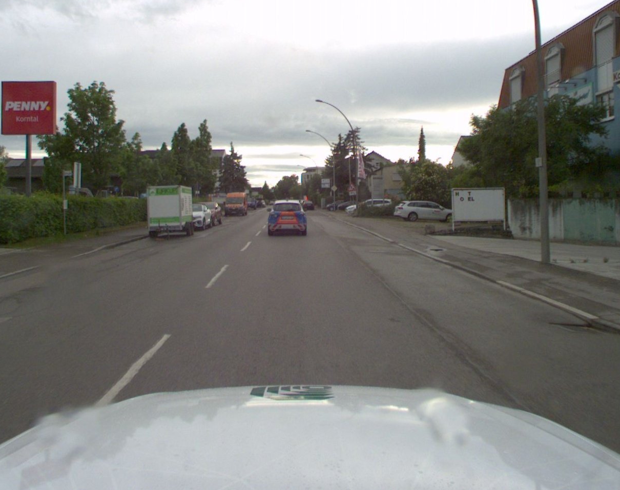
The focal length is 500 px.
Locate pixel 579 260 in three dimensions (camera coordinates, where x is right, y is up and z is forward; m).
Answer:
(6.72, -0.34, 13.01)

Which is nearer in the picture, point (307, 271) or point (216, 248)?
point (307, 271)

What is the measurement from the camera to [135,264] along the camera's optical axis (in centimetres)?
1259

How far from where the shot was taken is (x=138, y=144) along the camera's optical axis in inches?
1261

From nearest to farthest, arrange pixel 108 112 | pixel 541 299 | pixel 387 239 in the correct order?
pixel 541 299 < pixel 387 239 < pixel 108 112

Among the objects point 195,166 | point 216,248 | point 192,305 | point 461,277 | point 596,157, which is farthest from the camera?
point 195,166

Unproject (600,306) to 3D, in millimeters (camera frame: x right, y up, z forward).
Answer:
(4092, -839, 7424)

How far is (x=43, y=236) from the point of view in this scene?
1866 centimetres

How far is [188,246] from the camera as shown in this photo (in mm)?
17217

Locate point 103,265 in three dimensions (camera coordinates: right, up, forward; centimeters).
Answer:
(-532, -50, 1254)

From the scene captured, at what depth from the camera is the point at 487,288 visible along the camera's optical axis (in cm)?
908

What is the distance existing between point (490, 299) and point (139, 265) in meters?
8.31

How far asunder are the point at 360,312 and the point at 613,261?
9462mm

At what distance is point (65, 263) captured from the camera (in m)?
13.3

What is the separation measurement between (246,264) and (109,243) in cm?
862

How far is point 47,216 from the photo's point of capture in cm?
1884

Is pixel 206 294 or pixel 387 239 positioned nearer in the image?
pixel 206 294

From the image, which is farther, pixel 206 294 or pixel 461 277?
pixel 461 277

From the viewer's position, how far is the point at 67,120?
78.1ft

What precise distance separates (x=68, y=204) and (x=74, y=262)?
8.66 m

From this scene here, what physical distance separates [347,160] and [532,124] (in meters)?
52.7

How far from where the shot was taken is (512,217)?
2231 centimetres

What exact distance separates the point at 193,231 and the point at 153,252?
339 inches
